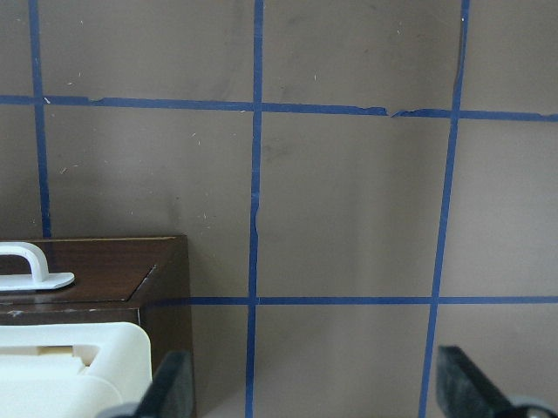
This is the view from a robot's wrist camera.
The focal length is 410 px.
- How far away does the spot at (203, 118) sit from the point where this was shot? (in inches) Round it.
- 18 inches
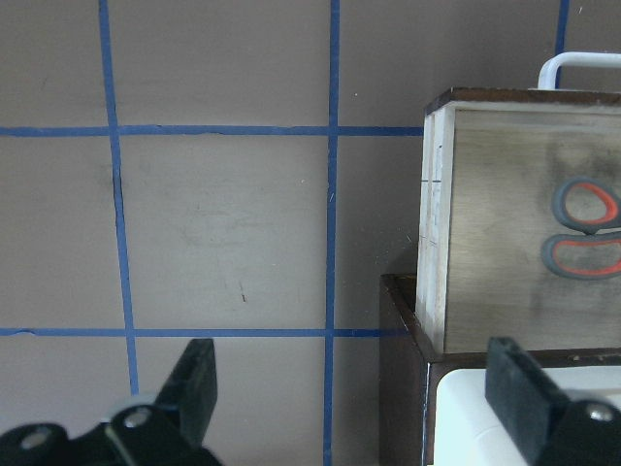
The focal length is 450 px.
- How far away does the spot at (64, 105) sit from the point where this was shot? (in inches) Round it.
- 19 inches
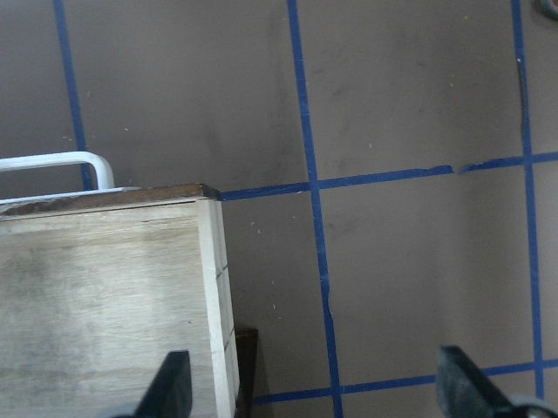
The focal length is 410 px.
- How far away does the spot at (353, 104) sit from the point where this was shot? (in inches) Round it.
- 17 inches
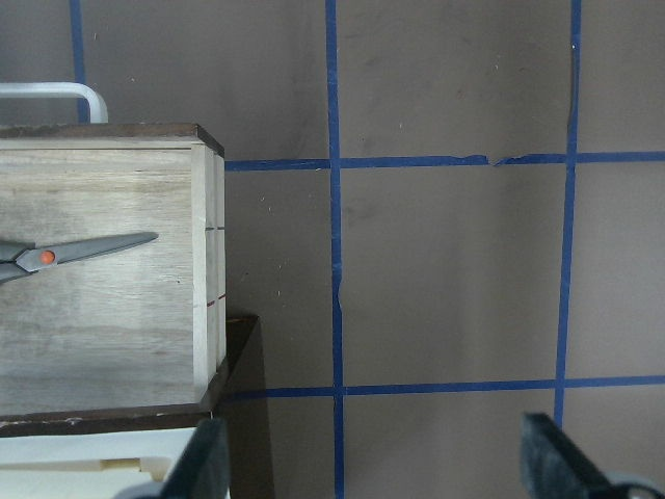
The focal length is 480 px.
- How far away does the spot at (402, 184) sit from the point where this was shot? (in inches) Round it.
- 19 inches
